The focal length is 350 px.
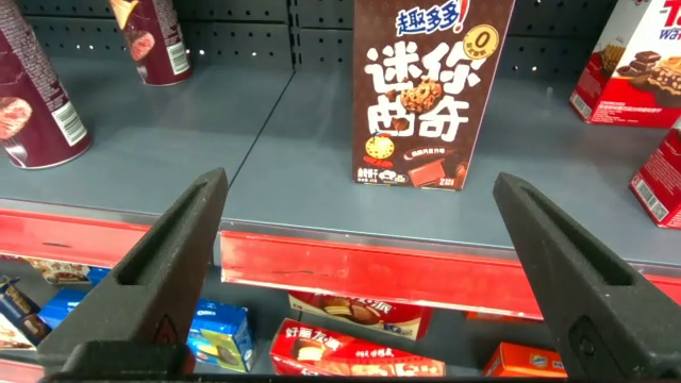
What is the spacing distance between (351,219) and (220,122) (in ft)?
0.619

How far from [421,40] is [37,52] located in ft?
0.974

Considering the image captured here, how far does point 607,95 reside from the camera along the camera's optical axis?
32.1cm

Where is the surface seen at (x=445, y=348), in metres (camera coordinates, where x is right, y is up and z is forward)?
(0.171, -0.255, 0.574)

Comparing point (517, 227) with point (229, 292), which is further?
point (229, 292)

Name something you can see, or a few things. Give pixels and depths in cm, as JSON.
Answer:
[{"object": "brown cookie box", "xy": [427, 90], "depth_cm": 21.9}]

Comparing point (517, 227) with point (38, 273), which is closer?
point (517, 227)

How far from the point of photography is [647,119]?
0.331m

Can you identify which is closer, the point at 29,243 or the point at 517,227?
the point at 517,227

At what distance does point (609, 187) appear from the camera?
27.5 centimetres

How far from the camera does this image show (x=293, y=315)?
2.011 feet

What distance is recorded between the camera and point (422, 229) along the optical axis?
243 mm

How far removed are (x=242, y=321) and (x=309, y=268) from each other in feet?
1.043

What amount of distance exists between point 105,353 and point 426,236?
0.203 metres

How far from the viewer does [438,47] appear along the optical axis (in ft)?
0.658

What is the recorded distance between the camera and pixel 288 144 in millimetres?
324

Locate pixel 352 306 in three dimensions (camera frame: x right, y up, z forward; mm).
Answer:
(20, -186, 570)

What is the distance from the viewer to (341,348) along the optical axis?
0.471 m
